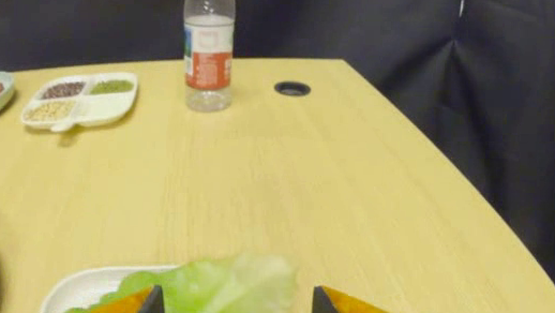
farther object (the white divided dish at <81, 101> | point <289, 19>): Point <289, 19>.
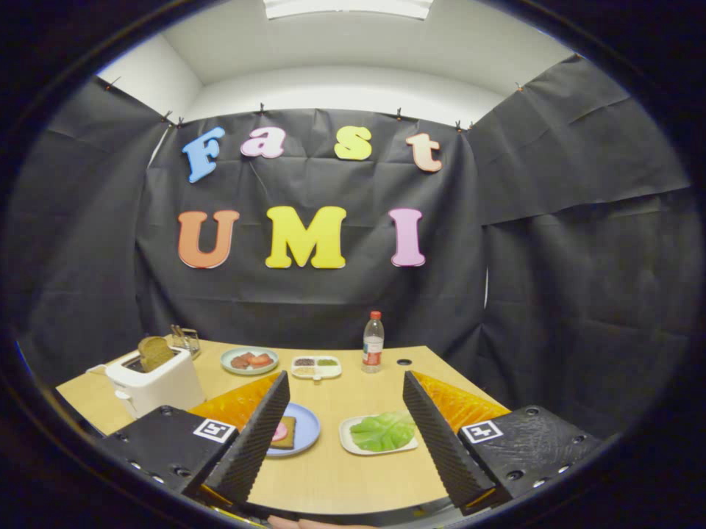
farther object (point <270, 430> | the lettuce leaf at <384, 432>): The lettuce leaf at <384, 432>.
